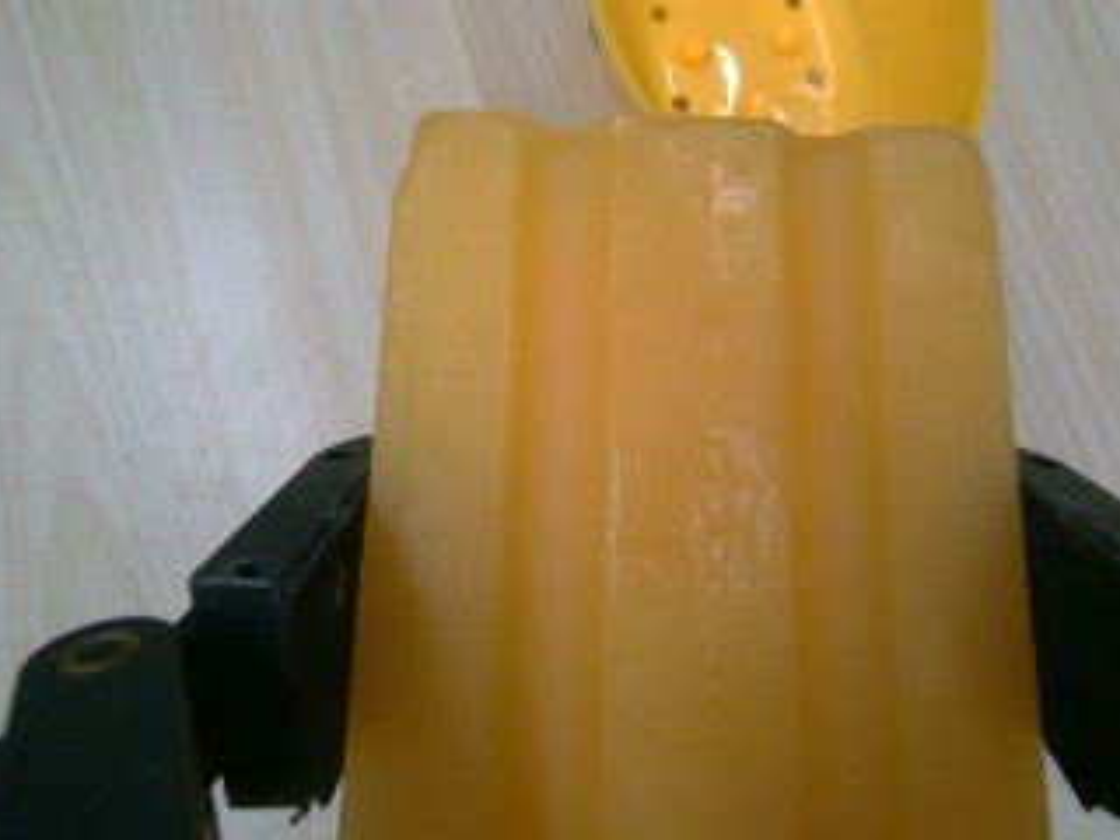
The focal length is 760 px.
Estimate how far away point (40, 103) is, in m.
0.19
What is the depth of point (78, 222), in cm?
18.7
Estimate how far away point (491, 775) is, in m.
0.07
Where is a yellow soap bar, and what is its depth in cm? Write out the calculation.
Position in the image: (691, 635)
Endpoints: (376, 477), (1013, 477)
Span in the image = 1013 - 376 = 637 px
Physical span ~ 6.4 cm
Distance from the camera = focal length * physical span / span in the image = 760 * 6.4 / 637 = 7.6 cm
